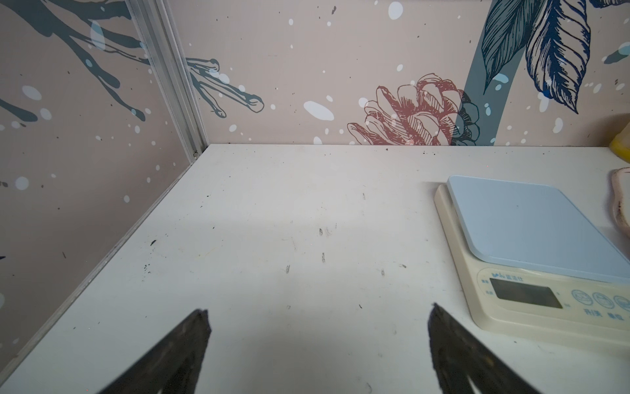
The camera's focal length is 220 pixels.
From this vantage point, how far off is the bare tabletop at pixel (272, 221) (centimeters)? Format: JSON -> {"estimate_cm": 28.6}
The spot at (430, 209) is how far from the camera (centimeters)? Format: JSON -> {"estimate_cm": 29.6}
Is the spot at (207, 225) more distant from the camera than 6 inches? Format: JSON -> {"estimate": true}
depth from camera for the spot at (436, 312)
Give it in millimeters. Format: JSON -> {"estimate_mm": 86}
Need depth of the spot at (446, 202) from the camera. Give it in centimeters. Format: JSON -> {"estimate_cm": 27.4}
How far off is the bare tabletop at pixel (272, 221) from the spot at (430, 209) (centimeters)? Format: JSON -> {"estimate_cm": 21.0}
